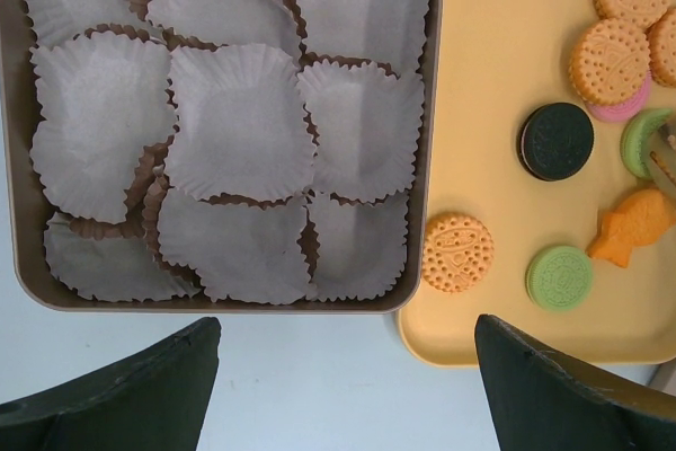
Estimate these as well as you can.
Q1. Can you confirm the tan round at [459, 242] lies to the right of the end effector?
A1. yes

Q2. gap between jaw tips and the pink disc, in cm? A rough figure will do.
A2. roughly 23cm

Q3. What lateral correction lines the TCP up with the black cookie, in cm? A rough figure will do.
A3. 13cm to the right

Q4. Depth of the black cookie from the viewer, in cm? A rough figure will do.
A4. roughly 26cm

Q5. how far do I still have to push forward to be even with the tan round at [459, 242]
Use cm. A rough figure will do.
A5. roughly 10cm

